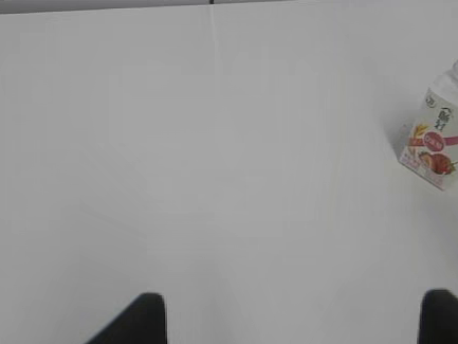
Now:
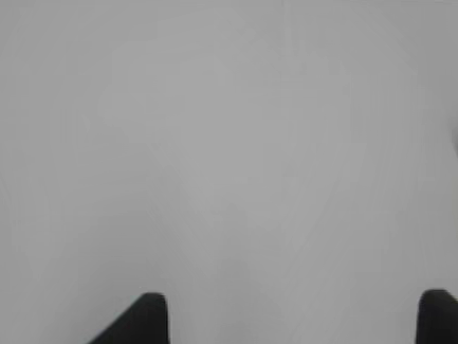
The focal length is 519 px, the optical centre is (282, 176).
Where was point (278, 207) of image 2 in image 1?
[220, 216]
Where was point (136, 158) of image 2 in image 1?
[70, 182]
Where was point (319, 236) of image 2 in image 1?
[264, 239]
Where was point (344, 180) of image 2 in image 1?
[283, 181]
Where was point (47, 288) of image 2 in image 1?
out of view
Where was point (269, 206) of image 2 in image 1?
[211, 216]
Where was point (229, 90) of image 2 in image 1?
[160, 104]
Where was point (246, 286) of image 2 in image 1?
[194, 298]
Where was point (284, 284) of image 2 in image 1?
[231, 291]
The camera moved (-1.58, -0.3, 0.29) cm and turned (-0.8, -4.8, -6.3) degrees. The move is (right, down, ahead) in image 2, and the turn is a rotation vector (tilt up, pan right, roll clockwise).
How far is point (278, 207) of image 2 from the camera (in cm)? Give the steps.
Match in image 1: (220, 216)
Lens distortion: small
Without the rotation = (220, 216) rotated by (0.8, 4.8, 6.3) degrees = (260, 204)
Parallax in x = 260 - 278 = -18 px
Pixels from centre = 260 - 282 = -22 px
Depth = (focal length * move right - pixels from centre * move ahead) / parallax = (519 * (-1.58) - (-22) * 0.29) / (-18) = (-820.02 - (-6.38)) / (-18) = -813.64 / (-18) = 45.2 cm
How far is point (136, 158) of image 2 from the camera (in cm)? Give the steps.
Match in image 1: (70, 182)
Lens distortion: small
Without the rotation = (70, 182) rotated by (0.8, 4.8, 6.3) degrees = (120, 154)
Parallax in x = 120 - 136 = -16 px
Pixels from centre = 120 - 282 = -162 px
Depth = (focal length * move right - pixels from centre * move ahead) / parallax = (519 * (-1.58) - (-162) * 0.29) / (-16) = (-820.02 - (-46.98)) / (-16) = -773.04 / (-16) = 48.3 cm
